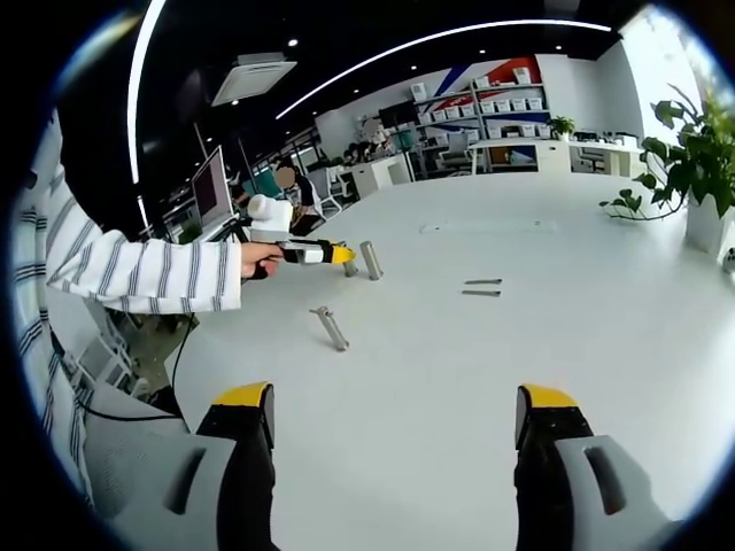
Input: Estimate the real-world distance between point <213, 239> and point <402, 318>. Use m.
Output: 0.640
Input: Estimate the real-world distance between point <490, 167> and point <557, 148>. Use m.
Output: 2.712
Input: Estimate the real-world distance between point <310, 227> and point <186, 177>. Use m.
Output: 4.224
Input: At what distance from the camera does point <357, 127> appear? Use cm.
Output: 513.4
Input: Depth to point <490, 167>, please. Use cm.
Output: 431.4
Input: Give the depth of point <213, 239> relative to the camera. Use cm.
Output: 60.4
